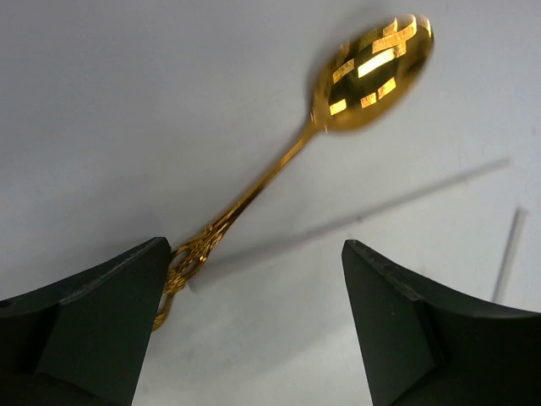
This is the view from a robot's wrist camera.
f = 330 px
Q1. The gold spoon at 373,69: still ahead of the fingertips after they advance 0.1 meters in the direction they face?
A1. no

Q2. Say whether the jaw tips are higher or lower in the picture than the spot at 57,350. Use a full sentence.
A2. The jaw tips are higher in the picture.

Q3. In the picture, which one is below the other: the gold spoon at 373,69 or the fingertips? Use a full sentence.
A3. The fingertips appear below the gold spoon at 373,69 in the picture.

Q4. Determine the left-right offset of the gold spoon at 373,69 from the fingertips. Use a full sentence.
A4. The side-to-side move that centers the gripper on the gold spoon at 373,69 is 5.5 centimeters to the right.

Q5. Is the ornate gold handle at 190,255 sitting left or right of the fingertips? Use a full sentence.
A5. In the photo, the ornate gold handle at 190,255 is found to the left of the gripper.

